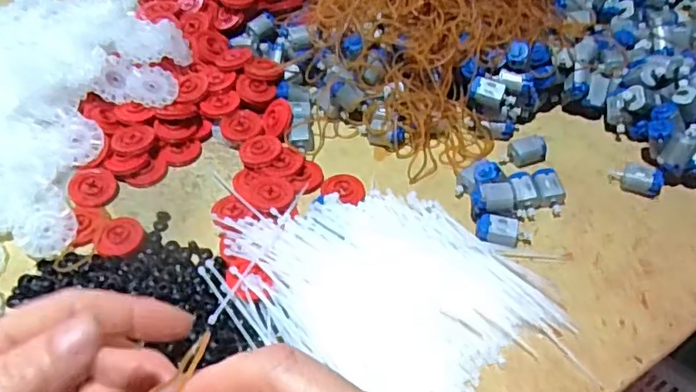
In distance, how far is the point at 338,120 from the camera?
48.4cm

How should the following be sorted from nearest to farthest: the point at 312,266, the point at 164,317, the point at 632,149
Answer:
the point at 164,317 → the point at 312,266 → the point at 632,149

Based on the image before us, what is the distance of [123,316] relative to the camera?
237 mm

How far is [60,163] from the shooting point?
1.389ft

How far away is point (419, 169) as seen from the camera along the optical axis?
0.449 m

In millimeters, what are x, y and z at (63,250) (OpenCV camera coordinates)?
(-193, 37, 394)

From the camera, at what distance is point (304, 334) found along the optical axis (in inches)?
13.87

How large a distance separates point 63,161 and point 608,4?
0.496 meters

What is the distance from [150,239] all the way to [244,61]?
0.177m

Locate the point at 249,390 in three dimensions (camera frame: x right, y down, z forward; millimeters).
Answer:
(-34, 68, 202)

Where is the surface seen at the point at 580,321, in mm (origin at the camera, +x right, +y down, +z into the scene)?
(146, 79, 364)

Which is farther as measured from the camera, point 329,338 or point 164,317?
point 329,338

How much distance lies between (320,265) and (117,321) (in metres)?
0.160

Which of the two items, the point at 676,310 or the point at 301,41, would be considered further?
the point at 301,41

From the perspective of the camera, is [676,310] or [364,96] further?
[364,96]

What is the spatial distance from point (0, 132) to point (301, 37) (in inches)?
9.49

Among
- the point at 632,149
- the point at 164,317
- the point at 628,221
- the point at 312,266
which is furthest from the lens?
the point at 632,149

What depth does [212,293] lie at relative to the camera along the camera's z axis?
0.366 m

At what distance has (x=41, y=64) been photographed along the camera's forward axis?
429 mm

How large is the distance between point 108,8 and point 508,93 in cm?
32.9

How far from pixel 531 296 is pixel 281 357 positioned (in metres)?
0.221

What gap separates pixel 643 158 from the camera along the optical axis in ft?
1.484

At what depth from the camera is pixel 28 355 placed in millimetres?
189
